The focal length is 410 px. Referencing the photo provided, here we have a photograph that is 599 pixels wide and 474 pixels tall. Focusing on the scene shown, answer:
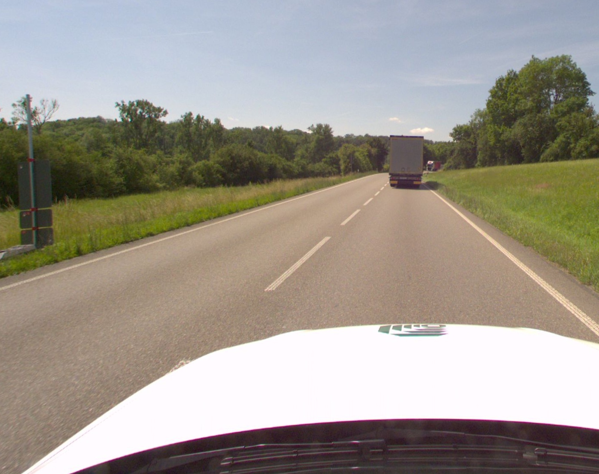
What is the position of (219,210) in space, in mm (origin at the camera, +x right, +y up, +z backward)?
(-2366, 889, -14301)

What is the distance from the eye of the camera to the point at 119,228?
36.7ft

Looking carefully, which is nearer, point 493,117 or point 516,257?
point 516,257

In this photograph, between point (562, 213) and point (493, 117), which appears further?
point (493, 117)

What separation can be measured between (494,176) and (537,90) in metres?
38.6

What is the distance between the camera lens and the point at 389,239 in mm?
8626

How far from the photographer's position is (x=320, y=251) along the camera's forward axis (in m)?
7.75

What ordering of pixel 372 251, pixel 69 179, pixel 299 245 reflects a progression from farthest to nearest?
pixel 69 179
pixel 299 245
pixel 372 251

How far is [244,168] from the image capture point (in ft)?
255

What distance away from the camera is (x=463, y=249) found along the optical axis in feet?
23.8

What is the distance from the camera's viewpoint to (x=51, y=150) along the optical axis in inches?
1586

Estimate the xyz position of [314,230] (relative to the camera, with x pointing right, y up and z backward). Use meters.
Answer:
(0.42, 0.15, -10.21)

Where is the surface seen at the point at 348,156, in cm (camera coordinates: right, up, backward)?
(801, 1258, -6620)

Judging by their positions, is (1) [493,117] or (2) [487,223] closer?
(2) [487,223]

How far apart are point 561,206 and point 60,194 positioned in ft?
137

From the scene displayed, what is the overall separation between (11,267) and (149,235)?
3.17m

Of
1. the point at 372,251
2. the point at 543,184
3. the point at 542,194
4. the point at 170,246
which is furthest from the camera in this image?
the point at 543,184

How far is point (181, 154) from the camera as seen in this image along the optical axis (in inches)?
2554

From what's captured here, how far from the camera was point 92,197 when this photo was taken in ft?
152

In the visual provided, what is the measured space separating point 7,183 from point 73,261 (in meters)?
35.4

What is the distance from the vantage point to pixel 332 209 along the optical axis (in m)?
15.2

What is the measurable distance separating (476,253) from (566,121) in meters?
55.8

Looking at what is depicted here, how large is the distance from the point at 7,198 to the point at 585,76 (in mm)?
79653
